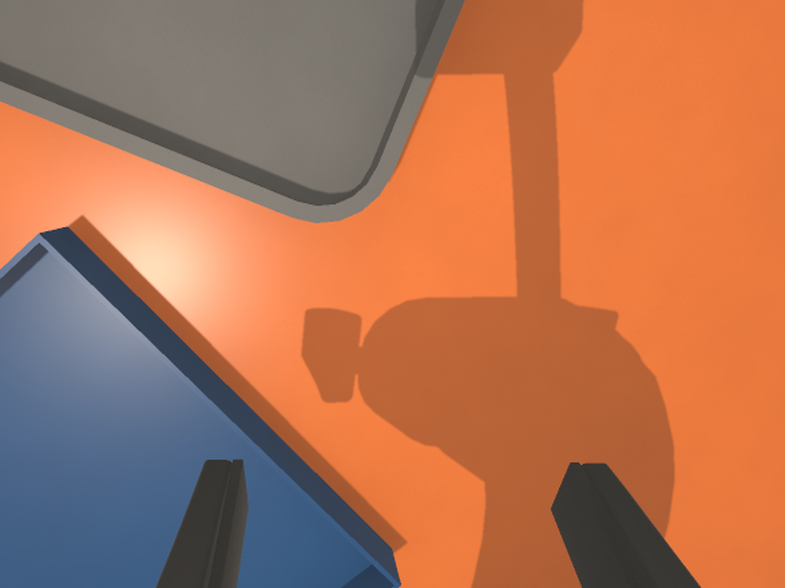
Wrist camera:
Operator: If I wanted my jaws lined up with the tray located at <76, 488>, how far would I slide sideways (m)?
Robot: left by 0.116m
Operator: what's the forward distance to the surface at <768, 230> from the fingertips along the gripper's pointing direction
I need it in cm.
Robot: 10.1cm
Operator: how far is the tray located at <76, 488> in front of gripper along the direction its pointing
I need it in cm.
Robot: 4.9cm
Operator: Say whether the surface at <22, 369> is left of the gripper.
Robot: yes
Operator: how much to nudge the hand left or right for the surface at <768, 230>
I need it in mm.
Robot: right by 150mm
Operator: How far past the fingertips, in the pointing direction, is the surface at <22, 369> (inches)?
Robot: 2.5in
